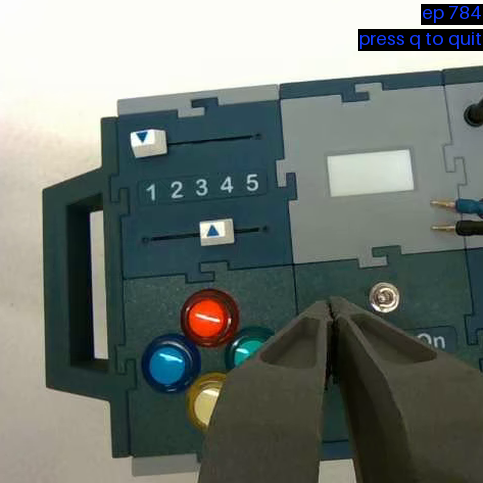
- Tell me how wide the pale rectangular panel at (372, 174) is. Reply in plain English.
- roughly 25 mm
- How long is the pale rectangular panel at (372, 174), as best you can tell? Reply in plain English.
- around 50 mm
